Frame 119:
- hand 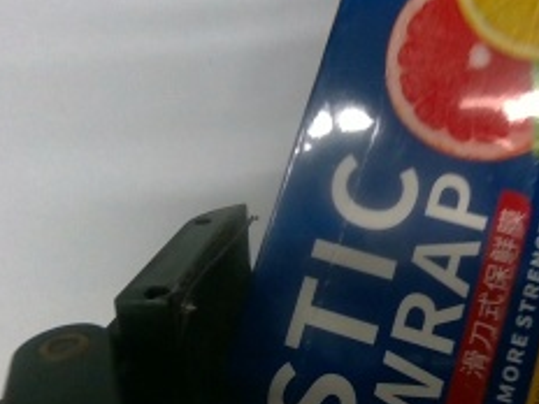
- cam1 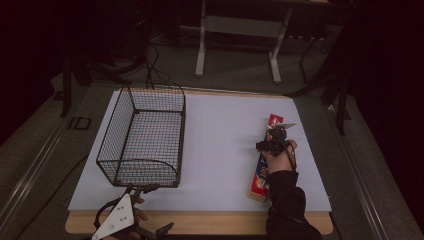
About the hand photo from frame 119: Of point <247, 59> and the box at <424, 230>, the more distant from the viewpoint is point <247, 59>.
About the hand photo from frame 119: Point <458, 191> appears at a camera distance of 6.9 cm.
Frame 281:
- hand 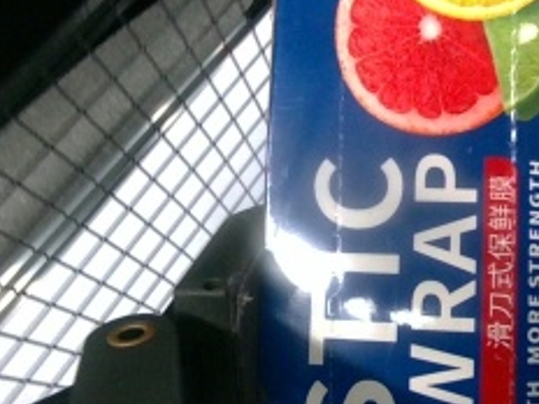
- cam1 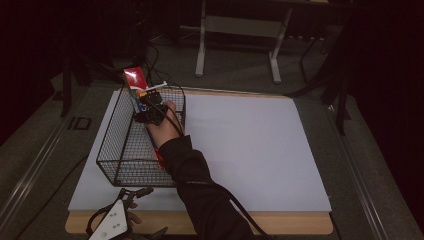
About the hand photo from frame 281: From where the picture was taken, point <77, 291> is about 28.6 cm away.
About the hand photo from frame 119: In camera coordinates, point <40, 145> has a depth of 15.9 cm.
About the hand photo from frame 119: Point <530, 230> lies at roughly 6.6 cm from the camera.
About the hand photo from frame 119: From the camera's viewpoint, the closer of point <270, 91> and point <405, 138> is point <405, 138>.
